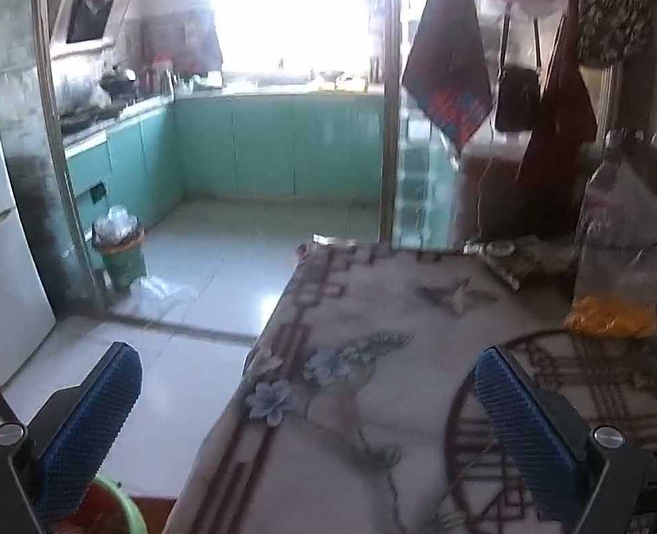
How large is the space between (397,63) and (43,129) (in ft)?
4.34

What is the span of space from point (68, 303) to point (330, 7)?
2.51m

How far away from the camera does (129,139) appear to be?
2086mm

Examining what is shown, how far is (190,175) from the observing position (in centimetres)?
282.4

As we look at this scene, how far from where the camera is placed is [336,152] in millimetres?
2599

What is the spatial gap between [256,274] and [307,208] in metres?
0.83

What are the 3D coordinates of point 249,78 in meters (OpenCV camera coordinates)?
(-0.561, -1.348, 2.730)

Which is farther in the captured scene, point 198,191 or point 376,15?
point 198,191

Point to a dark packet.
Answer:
(523, 265)

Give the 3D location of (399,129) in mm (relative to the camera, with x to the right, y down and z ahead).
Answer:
(205, -385, 1122)

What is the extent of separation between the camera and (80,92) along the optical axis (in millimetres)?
2187

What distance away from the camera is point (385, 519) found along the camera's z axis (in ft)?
1.07

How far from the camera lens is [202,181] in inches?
111.80

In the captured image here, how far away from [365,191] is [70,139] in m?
1.83

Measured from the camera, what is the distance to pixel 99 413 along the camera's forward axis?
8.7 cm

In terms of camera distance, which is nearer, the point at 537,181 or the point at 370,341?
the point at 370,341

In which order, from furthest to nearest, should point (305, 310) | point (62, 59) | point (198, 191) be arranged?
point (198, 191) → point (62, 59) → point (305, 310)

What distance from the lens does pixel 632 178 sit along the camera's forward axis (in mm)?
496
